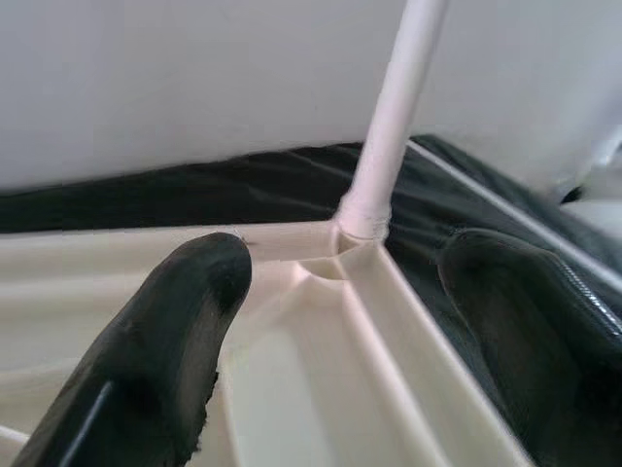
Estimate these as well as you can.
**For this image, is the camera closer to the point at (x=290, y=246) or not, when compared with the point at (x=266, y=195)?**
yes

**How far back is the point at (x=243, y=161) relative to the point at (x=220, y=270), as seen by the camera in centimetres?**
roughly 44.8 cm

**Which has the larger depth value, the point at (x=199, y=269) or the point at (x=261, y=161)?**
the point at (x=261, y=161)

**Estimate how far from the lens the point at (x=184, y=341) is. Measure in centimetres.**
roughly 6.3 cm

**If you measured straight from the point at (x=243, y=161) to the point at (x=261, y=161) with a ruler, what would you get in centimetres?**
roughly 2.6 cm

